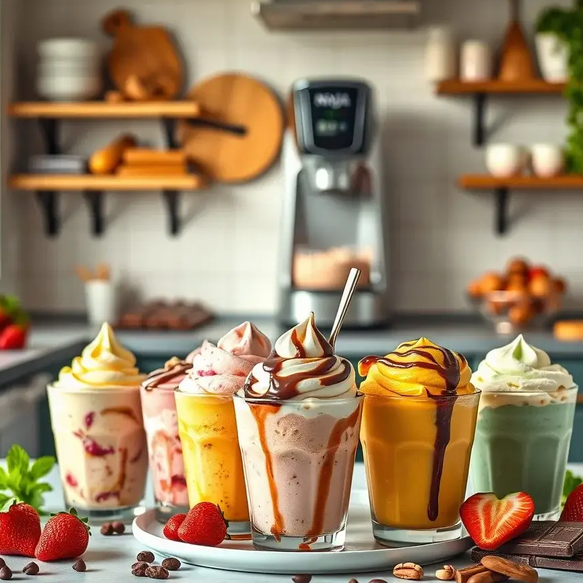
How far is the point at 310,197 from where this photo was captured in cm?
314

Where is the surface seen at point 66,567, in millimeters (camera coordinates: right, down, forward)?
(-185, 226, 908)

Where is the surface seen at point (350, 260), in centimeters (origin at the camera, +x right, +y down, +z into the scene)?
(17, -9, 308)

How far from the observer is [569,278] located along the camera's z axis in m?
3.47

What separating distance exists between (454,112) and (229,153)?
0.72m

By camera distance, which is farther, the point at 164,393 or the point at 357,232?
the point at 357,232

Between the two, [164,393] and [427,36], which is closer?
[164,393]

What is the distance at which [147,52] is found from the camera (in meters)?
3.49

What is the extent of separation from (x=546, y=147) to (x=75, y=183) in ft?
4.58

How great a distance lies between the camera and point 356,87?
305cm

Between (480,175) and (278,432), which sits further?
(480,175)

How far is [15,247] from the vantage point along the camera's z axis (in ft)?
11.6

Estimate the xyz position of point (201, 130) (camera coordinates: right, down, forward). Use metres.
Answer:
(-0.29, -0.51, 3.50)

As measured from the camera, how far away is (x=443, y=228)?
347cm

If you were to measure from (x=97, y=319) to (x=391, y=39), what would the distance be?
4.13ft

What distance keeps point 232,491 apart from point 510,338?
6.78ft

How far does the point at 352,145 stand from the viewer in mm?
3054

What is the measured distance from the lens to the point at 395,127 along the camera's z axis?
346 cm

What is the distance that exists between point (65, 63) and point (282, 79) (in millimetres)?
667

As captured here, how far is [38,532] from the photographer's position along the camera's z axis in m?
0.94

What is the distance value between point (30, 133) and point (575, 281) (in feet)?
5.91
